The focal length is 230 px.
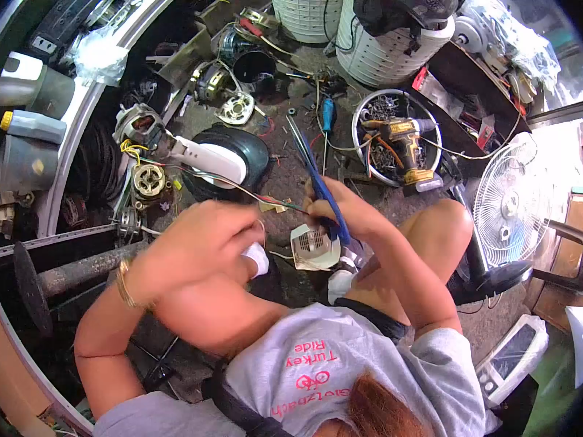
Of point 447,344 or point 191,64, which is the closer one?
point 447,344

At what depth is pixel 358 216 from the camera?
286mm

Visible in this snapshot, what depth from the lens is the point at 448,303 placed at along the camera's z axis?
0.283 meters

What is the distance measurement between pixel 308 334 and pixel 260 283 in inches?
20.22

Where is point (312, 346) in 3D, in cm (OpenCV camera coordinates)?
(2.8, 15.7, 24.4)

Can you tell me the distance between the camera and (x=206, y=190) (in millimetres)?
679

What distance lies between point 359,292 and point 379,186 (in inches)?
14.38

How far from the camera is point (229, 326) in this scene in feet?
1.103

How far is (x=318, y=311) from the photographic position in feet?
1.197

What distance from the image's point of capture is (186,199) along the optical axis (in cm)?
73.9

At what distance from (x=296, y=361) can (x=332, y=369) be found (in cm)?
4.4

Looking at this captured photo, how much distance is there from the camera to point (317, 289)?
717 mm

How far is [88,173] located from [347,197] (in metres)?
0.741

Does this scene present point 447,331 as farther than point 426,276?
No

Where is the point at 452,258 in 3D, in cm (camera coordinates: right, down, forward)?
(33.2, 8.1, 37.1)

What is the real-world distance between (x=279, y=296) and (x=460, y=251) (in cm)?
58.7

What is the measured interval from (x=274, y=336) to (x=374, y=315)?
260 millimetres

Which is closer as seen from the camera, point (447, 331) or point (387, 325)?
point (447, 331)

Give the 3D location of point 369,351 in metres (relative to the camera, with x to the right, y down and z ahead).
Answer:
(0.095, 0.158, 0.224)

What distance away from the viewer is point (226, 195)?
659 mm

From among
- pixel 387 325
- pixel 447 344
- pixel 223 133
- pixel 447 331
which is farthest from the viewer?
pixel 223 133

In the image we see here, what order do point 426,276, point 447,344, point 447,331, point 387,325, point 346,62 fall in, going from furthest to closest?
1. point 346,62
2. point 387,325
3. point 426,276
4. point 447,331
5. point 447,344

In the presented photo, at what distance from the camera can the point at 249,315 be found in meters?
0.362
